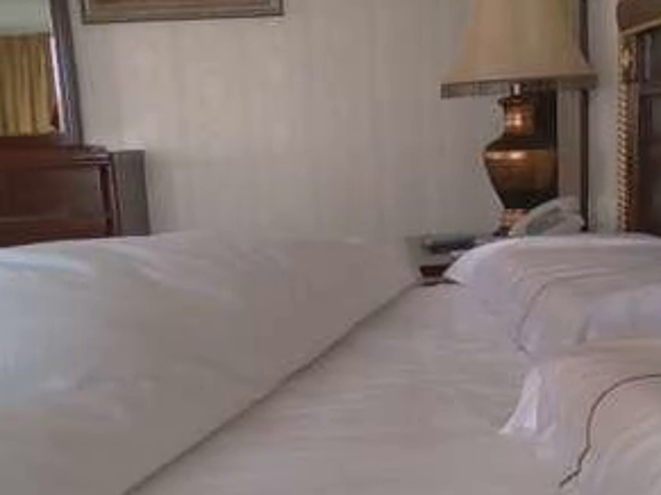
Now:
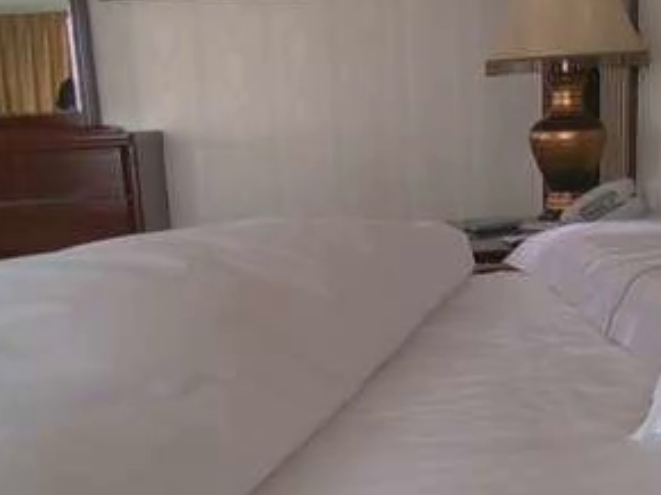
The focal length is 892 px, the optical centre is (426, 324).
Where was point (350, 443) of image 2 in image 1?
[252, 437]
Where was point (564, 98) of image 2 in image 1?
[516, 120]
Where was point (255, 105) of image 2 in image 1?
[233, 125]
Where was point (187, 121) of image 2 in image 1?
[167, 141]
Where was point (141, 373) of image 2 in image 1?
[40, 368]
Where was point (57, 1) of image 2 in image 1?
[46, 24]
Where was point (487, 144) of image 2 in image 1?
[458, 162]
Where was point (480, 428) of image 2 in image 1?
[372, 423]
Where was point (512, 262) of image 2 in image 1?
[451, 275]
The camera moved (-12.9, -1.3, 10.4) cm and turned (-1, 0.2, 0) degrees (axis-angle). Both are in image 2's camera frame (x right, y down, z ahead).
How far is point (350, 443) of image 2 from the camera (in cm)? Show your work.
Match in image 1: (252, 437)
Lens distortion: small
Without the rotation = (252, 437) rotated by (1, -0.2, 0) degrees = (249, 421)
Shift in x = 249 - 350 = -101 px
Pixels from centre = 249 - 426 = -177 px
Depth = (focal length * move right - pixels from centre * move ahead) / shift = (892 * (-12.9) - (-177) * 10.4) / (-101) = (-11506.8 - (-1840.8)) / (-101) = -9666 / (-101) = 95.7 cm
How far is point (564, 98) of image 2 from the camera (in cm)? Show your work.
Match in image 1: (516, 120)
Lens distortion: small
Without the rotation = (516, 120) rotated by (1, -0.2, 0) degrees = (513, 104)
Shift in x = 513 - 564 = -51 px
Pixels from centre = 513 - 426 = 87 px
Depth = (focal length * move right - pixels from centre * move ahead) / shift = (892 * (-12.9) - 87 * 10.4) / (-51) = (-11506.8 - 904.8) / (-51) = -12411.6 / (-51) = 243.4 cm
